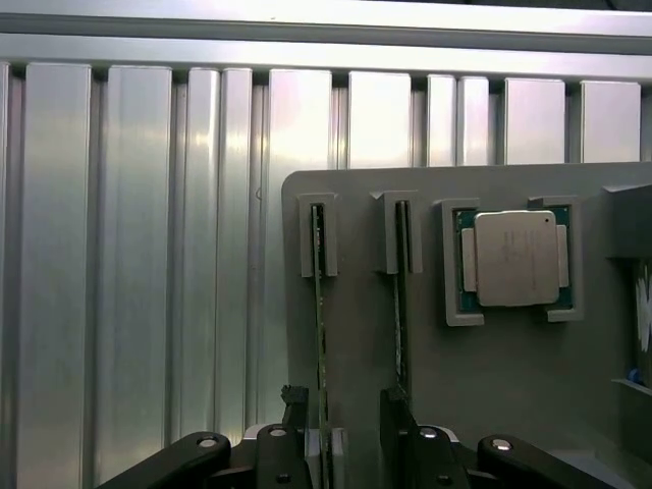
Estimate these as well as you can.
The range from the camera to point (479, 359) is 19.3 centimeters.
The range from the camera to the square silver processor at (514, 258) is 18.0 centimeters.
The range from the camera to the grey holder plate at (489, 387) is 19.3 centimeters.
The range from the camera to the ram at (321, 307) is 17.3 centimeters.
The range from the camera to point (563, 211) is 18.4 centimeters.
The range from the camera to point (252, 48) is 19.9 centimeters.
